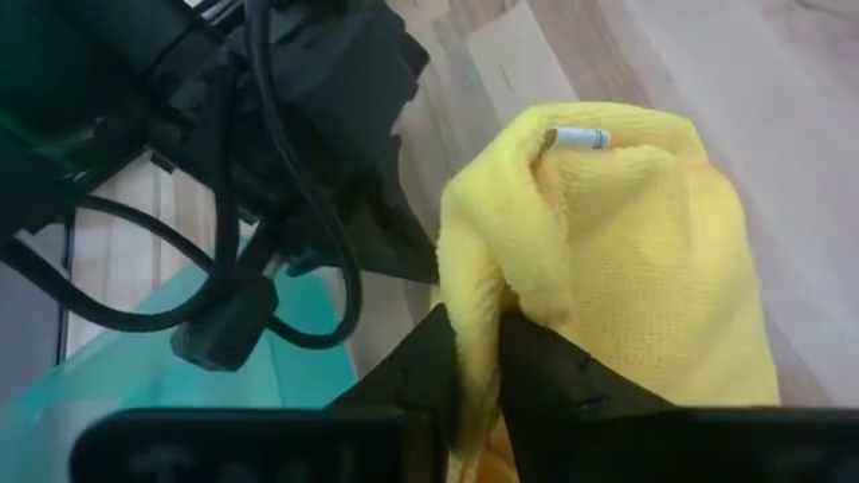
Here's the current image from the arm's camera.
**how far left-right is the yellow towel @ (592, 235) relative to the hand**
The arm's lateral step to align the jaws with the yellow towel is 31 millimeters right.

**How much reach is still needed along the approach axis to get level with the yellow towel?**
To be level with the yellow towel, the gripper must still advance 10 millimeters.

